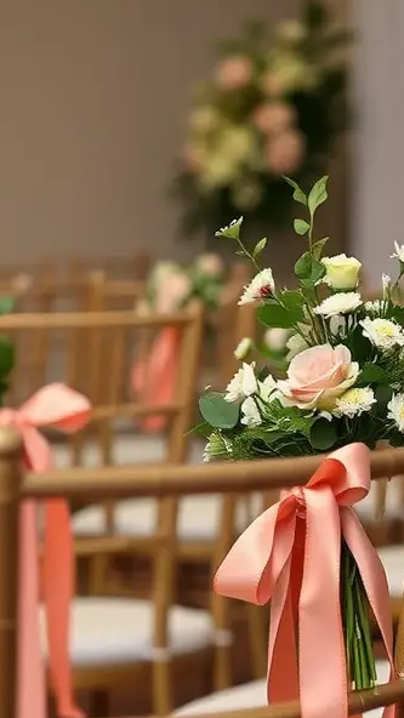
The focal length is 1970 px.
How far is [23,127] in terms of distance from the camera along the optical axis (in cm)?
762

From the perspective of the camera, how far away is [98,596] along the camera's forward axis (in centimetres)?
358

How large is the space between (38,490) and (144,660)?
1902 mm

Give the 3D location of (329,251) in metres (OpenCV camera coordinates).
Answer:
(0.52, -0.44, 8.11)

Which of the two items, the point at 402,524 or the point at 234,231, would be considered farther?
the point at 402,524

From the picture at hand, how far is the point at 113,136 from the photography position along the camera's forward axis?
7.88 meters

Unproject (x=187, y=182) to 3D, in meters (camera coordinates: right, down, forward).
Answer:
(-0.06, -0.69, 7.74)

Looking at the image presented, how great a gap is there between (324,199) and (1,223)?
602cm

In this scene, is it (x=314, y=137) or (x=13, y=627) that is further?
(x=314, y=137)

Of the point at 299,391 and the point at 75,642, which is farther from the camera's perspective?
the point at 75,642

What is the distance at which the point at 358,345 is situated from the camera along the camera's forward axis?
5.08 feet

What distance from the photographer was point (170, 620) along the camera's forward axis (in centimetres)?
314

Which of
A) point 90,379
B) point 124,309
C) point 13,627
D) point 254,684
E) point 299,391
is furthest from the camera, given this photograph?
point 124,309

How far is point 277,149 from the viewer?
7.13 m

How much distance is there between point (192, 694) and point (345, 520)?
344 centimetres

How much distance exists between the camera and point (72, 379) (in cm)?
402

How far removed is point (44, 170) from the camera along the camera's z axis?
7.67m

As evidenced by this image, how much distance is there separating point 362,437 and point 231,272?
22.6 ft

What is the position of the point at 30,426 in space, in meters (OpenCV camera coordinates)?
(-0.23, 0.09, 2.67)

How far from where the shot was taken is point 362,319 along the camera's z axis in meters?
1.55

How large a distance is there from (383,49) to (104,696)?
4437 millimetres

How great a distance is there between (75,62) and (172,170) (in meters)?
0.63

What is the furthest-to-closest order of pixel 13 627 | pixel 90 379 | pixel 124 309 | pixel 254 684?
pixel 124 309 > pixel 90 379 > pixel 254 684 > pixel 13 627
